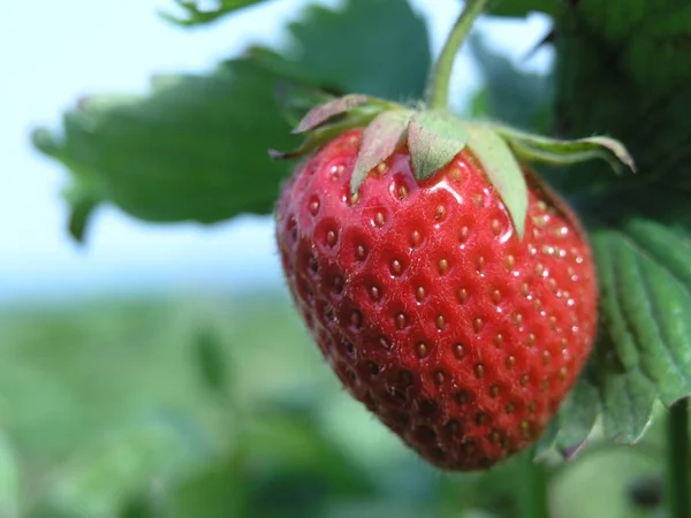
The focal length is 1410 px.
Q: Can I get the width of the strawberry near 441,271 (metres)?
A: 0.037 meters
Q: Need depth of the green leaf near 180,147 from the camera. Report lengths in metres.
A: 0.191 meters
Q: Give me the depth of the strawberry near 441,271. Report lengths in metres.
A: 0.143 meters
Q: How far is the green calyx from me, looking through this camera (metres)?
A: 0.142 meters
